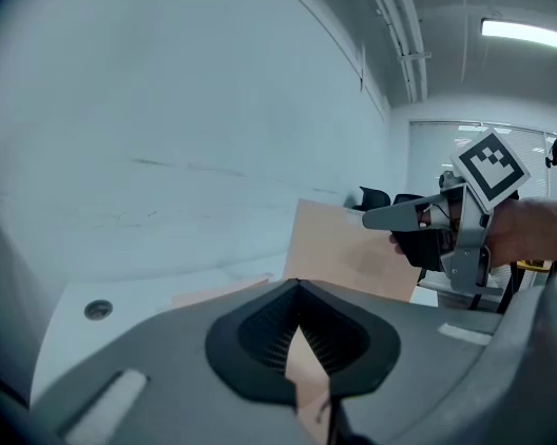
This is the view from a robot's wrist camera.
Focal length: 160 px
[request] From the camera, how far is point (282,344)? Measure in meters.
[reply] Roughly 0.091 meters.
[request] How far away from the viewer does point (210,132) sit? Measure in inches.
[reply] I'd say 16.1 inches.
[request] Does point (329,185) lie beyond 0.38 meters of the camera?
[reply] yes
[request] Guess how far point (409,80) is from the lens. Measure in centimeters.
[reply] That's 106.6 centimeters.
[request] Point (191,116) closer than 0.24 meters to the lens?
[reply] no
